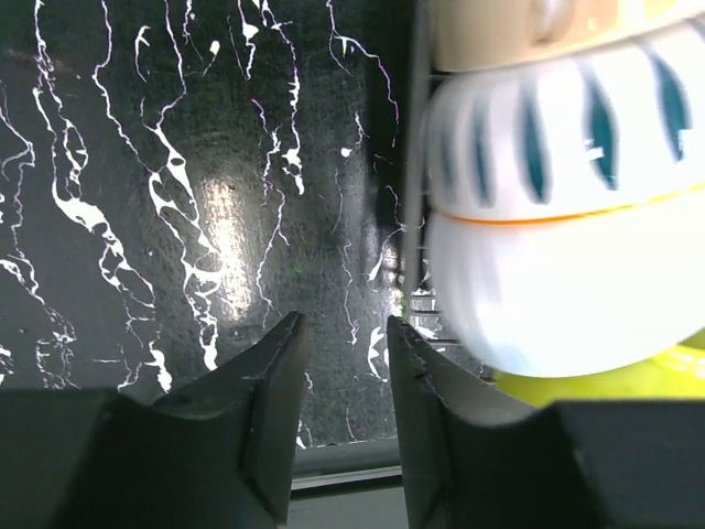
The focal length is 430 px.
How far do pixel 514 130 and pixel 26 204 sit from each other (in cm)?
26.4

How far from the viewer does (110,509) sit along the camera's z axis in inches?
1.43

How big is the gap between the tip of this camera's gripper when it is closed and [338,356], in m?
0.138

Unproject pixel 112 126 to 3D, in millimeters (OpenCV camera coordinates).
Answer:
(-135, -80, 238)

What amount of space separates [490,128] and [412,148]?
118 mm

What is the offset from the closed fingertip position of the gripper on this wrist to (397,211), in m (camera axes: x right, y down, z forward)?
(0.028, -0.054, 0.112)

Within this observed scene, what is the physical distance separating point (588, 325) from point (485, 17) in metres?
0.103

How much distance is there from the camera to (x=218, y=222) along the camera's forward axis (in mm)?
255

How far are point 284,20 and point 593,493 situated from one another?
0.839 feet

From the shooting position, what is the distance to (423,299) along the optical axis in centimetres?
27.7

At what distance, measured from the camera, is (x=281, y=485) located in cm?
10.3

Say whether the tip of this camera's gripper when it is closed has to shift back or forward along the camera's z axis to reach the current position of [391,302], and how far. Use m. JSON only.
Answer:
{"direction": "forward", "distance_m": 0.126}

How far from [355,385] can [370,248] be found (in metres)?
0.094

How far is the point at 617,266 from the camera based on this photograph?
0.440 ft

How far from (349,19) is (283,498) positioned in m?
0.232

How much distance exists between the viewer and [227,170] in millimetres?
248

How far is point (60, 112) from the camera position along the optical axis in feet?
0.769

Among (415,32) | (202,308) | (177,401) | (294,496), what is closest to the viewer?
(177,401)

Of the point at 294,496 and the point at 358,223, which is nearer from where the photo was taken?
the point at 358,223

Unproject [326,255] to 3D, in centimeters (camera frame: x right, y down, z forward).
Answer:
(-1.7, -0.8, 26.5)

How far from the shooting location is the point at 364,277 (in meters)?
0.270

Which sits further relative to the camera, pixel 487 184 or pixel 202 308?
pixel 202 308

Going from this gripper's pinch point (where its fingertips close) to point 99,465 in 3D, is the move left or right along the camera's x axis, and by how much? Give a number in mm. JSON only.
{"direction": "left", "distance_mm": 19}

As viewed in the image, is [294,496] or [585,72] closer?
[585,72]

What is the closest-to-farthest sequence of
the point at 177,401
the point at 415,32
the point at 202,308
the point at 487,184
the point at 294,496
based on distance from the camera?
the point at 177,401, the point at 487,184, the point at 415,32, the point at 202,308, the point at 294,496

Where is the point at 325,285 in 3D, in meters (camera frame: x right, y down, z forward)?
(-0.018, 0.011, 0.269)

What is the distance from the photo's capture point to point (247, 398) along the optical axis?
0.076m
